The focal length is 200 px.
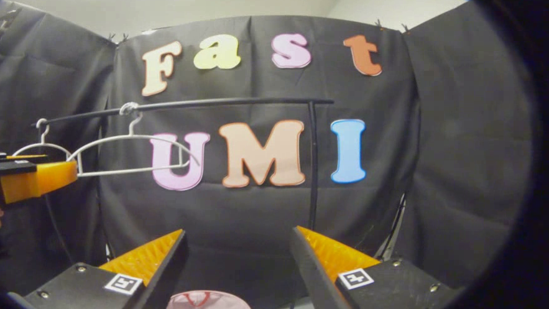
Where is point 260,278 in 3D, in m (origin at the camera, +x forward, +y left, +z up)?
(0.849, 0.034, -0.729)

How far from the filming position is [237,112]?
86.8 cm

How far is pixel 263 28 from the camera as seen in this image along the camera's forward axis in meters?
0.848

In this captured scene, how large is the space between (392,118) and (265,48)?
730mm

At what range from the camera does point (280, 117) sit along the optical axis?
0.862 meters

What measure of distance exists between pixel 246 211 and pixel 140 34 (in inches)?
53.91

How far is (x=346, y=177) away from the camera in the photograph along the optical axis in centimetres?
85.9

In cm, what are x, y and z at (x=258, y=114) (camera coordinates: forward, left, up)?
(86.8, 6.5, 20.2)

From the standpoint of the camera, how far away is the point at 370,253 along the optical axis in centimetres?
98.5

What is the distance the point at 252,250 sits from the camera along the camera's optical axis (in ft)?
2.761

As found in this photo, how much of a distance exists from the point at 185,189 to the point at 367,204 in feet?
2.833

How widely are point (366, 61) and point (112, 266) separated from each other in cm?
113.6

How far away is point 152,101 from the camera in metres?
0.882

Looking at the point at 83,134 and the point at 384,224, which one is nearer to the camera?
the point at 83,134

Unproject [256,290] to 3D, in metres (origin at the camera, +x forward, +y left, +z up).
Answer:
(0.854, 0.052, -0.845)

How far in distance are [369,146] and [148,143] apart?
106.9 cm

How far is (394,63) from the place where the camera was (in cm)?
83.3

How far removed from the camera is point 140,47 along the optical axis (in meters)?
0.854

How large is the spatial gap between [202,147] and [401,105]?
1.015 metres
